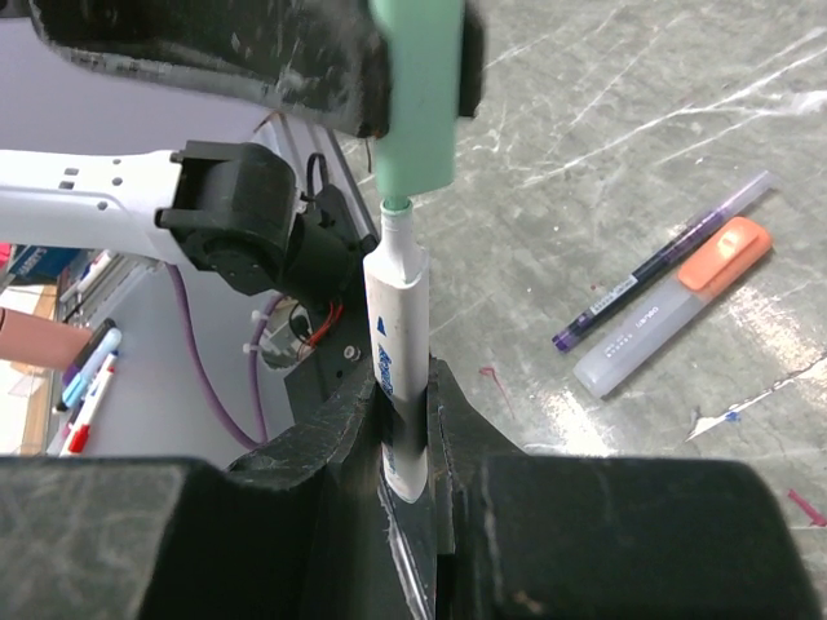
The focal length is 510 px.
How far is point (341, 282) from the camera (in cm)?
40.4
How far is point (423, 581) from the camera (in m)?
0.298
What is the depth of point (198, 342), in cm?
53.6
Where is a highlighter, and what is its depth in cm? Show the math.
Location: (742, 242)
Endpoints: (585, 385), (759, 226)
Apparent span = sqrt((759 - 585)**2 + (385 - 226)**2) = 236 px
Physical span ~ 11.6 cm
Distance from the camera = focal length * physical span / apparent span = 510 * 11.6 / 236 = 25.1 cm
